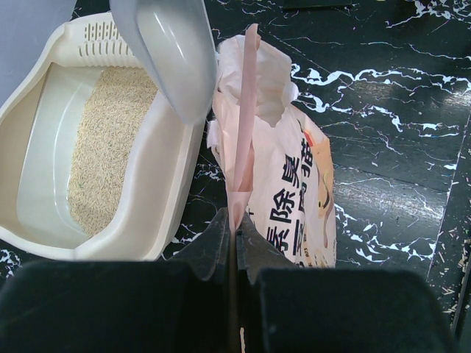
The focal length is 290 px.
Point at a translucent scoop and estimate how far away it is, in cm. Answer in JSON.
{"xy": [165, 32], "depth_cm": 16.9}
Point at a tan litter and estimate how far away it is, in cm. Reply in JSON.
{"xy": [116, 107], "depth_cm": 48.8}
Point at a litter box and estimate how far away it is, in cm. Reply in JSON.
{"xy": [41, 114], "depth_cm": 45.3}
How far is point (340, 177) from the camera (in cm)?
38.6
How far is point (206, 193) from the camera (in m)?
0.437
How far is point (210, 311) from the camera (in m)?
0.054
